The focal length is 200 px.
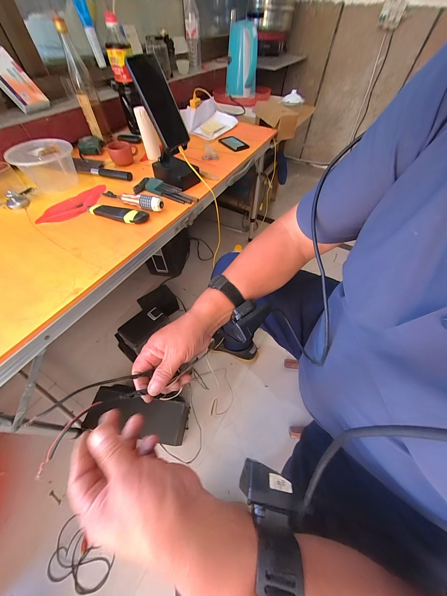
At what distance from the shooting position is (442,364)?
0.149 metres

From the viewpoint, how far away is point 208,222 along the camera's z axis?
4.141ft

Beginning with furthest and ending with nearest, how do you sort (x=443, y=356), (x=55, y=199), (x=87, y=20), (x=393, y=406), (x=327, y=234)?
(x=87, y=20)
(x=55, y=199)
(x=327, y=234)
(x=393, y=406)
(x=443, y=356)

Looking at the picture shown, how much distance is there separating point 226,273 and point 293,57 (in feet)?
4.758

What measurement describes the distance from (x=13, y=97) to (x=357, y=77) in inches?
62.10

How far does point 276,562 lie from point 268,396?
0.629m

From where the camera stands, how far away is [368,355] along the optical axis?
20.6 cm

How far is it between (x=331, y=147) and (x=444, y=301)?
1.874m

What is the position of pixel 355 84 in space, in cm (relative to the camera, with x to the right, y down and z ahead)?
(74.7, -120.5, 115.6)

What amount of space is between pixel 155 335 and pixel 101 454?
0.453 feet

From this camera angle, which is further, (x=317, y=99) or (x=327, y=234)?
(x=317, y=99)

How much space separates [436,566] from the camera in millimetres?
224

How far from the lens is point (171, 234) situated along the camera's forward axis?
50.0cm

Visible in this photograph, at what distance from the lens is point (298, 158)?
5.341 ft

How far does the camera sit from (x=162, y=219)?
48.6cm

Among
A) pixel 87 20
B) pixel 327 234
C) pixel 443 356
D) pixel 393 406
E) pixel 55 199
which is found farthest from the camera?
pixel 87 20

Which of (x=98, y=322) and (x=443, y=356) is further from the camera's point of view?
(x=98, y=322)

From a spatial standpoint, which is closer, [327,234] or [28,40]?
[327,234]

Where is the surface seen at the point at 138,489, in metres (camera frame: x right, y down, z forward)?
(-0.072, 0.162, 0.173)

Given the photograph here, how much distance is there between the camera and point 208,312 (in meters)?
0.302

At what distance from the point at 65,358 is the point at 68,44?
95.9 centimetres

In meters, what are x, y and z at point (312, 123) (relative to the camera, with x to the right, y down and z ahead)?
(0.605, -1.194, 1.399)

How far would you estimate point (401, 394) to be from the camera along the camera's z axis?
0.171 meters
